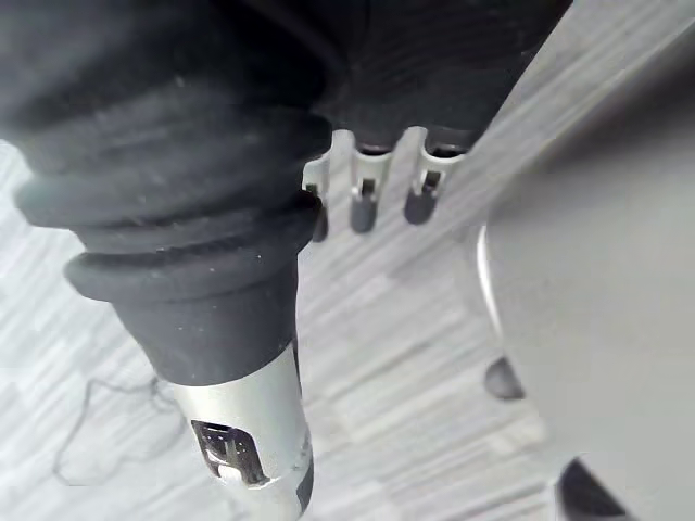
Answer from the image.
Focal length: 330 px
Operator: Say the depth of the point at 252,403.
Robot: 11.5 centimeters
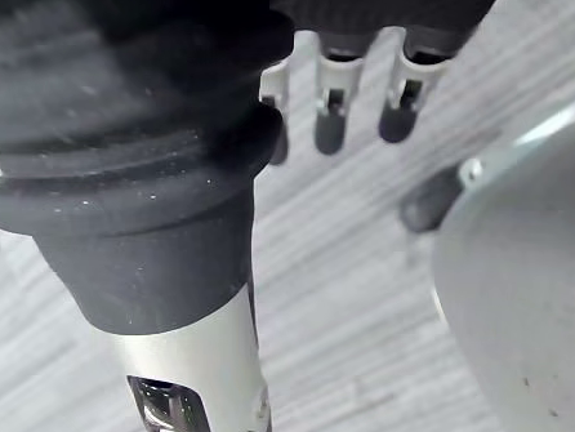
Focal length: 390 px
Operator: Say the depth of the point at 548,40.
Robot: 48.1 centimeters
